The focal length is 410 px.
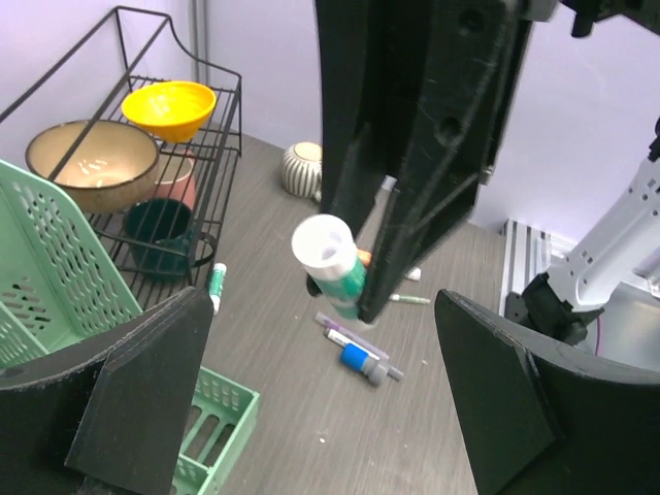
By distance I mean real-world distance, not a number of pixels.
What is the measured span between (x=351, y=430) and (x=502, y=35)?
46.7cm

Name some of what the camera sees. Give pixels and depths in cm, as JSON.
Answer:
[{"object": "glue stick", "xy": [335, 263], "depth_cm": 13.2}]

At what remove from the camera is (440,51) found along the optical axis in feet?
0.418

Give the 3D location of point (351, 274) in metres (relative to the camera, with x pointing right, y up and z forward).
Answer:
(0.007, -0.009, 0.145)

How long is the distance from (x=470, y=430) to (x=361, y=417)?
0.422 m

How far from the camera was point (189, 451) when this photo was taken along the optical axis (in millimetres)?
439

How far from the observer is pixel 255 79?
2.769 feet

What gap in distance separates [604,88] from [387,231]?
2.228 feet

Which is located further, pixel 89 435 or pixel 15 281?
pixel 15 281

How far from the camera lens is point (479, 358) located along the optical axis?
0.107 metres

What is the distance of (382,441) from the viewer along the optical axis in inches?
19.20

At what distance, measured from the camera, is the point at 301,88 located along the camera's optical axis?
819 mm

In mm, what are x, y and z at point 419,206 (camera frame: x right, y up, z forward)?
(33, 16, 150)

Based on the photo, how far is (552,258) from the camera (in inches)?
30.84

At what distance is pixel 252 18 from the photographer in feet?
2.497

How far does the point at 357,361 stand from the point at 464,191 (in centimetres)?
38.8

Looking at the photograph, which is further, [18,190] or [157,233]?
[157,233]

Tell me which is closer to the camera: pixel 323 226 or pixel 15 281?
pixel 323 226
